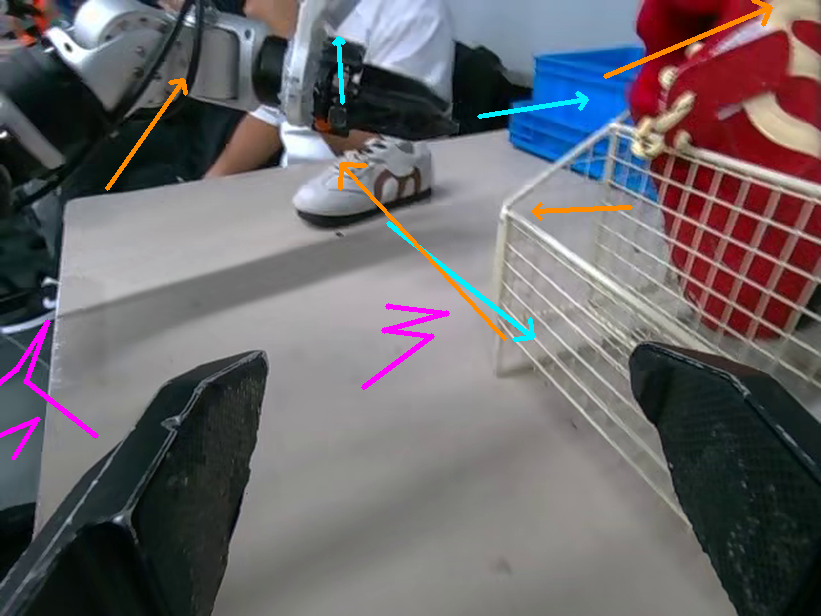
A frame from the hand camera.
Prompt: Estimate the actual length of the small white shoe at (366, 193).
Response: Around 0.151 meters.

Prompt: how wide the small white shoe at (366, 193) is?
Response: Around 0.067 meters.

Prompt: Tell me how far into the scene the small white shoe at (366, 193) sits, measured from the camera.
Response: Around 0.492 meters.

